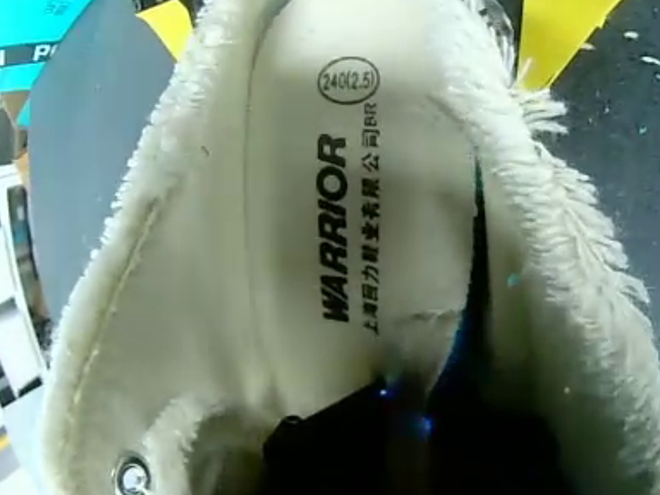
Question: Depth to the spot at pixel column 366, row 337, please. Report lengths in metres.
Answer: 0.096

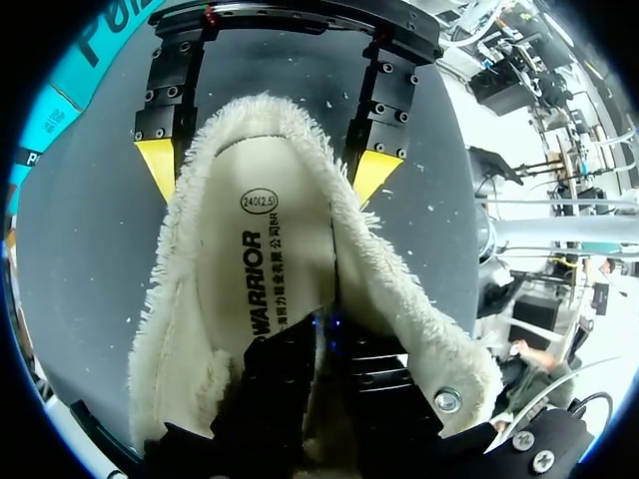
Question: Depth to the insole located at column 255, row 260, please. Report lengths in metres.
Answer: 0.093

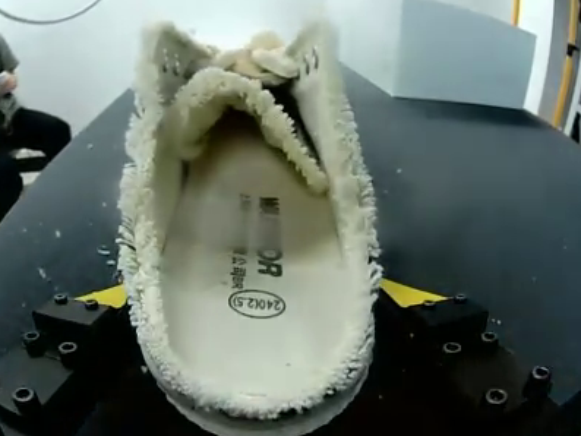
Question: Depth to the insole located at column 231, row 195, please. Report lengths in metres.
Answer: 0.133

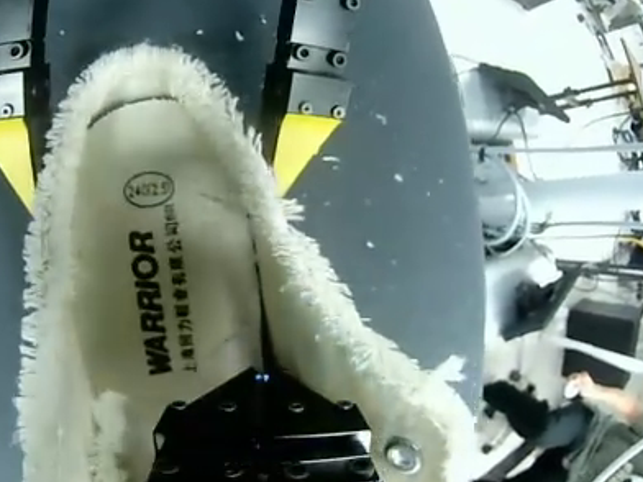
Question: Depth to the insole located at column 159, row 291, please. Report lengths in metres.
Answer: 0.100

